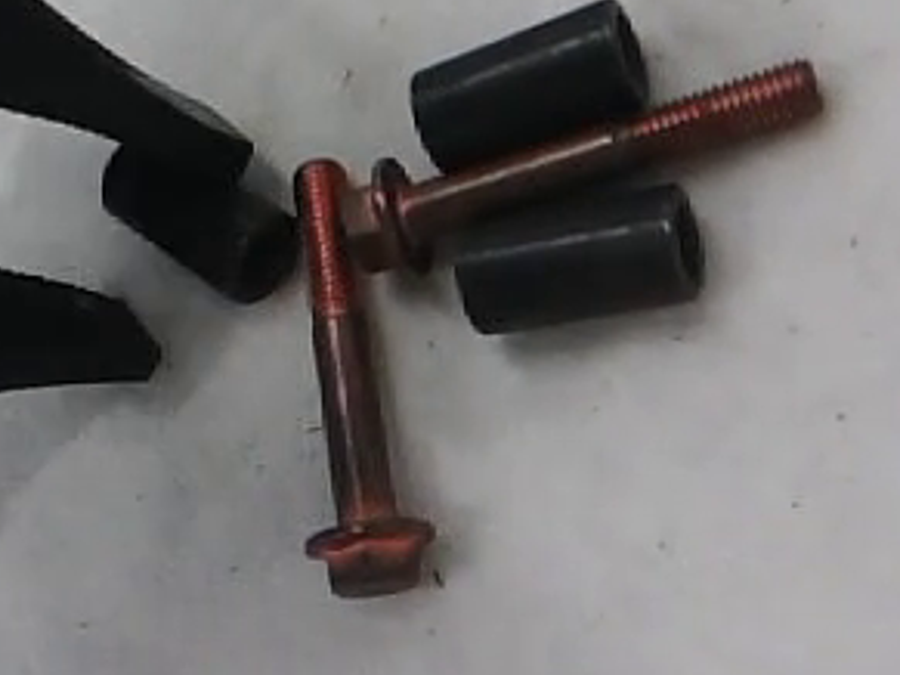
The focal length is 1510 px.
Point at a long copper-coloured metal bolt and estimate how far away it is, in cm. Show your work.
Location: (397, 215)
Edges: (348, 228), (814, 115)
Span in pixels = √((814 - 348)² + (228 - 115)²) = 480 px
True span ≈ 7.1 cm
Distance = focal length × true span / span in pixels = 1510 × 7.1 / 480 = 22.3 cm
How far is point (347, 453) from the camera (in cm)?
23.4
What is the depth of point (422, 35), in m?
0.248
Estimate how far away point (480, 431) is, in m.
0.235
